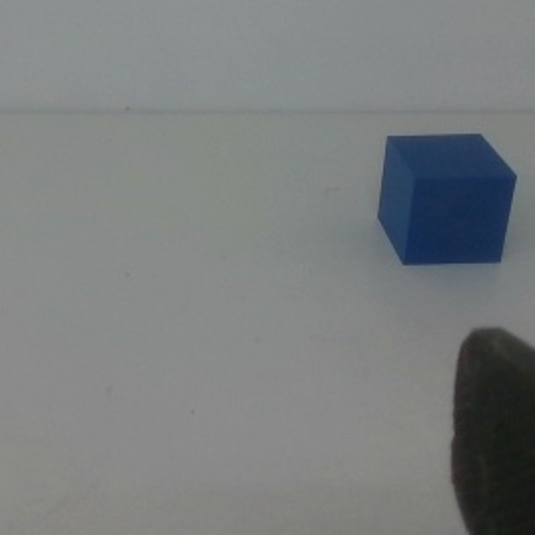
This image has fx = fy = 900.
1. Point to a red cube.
not in this picture
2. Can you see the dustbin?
no
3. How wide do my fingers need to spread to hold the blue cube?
67 millimetres
